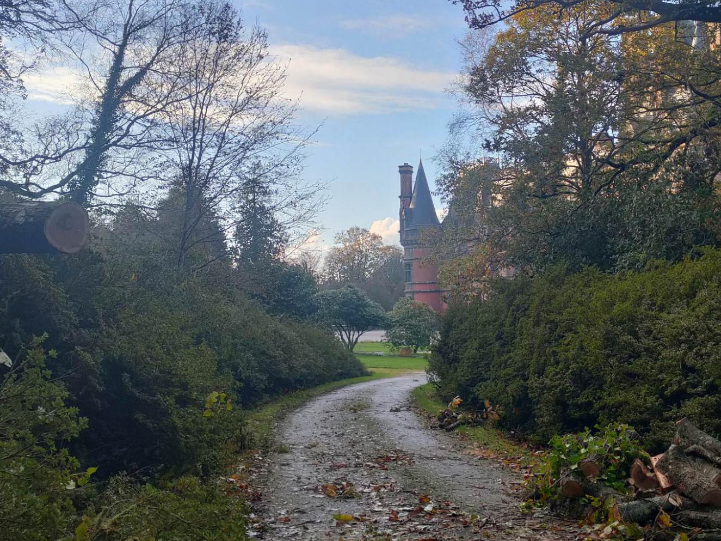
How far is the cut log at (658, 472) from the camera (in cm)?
666.8
